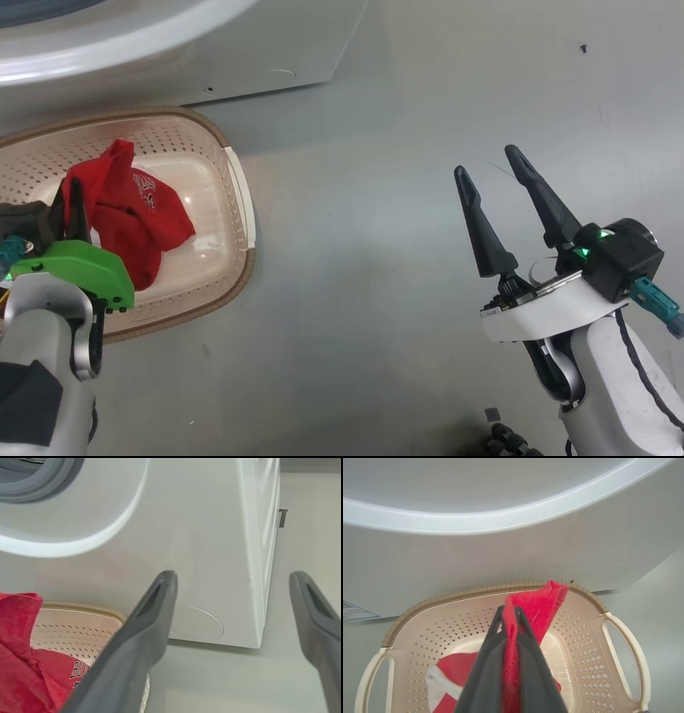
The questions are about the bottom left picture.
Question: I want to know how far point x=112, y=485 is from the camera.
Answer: About 0.297m

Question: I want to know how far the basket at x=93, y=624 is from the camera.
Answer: About 0.452m

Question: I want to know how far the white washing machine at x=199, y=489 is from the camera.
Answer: About 0.246m

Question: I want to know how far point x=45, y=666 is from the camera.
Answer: About 0.380m

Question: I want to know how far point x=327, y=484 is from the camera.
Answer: About 0.717m

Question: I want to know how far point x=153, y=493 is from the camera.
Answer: About 0.266m

